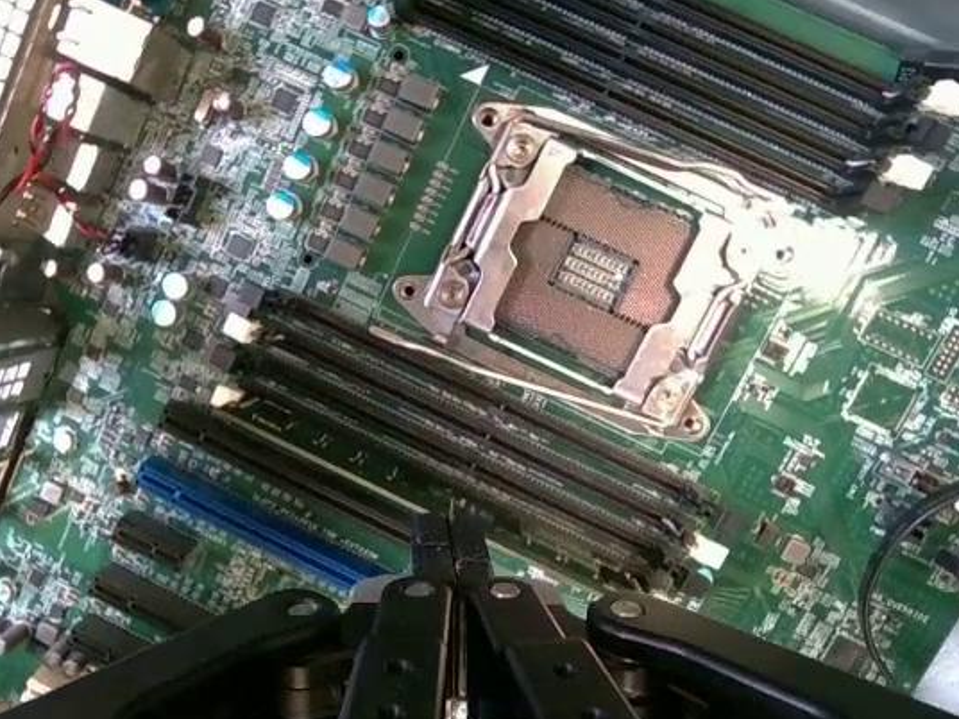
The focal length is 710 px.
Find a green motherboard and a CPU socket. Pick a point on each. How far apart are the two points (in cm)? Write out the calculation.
Green motherboard: at (831, 396), depth ≈ 20.2 cm
CPU socket: at (596, 270), depth ≈ 20.6 cm
Difference across the image ≈ 7.7 cm
Depth difference = 20.6 - 20.2 = 0.4 cm
Total distance = sqrt(difference across the image^2 + depth difference^2) = sqrt(7.7^2 + 0.4^2) = 7.7 cm
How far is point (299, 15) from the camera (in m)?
0.210
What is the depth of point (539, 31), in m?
0.198
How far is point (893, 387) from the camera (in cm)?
20.0
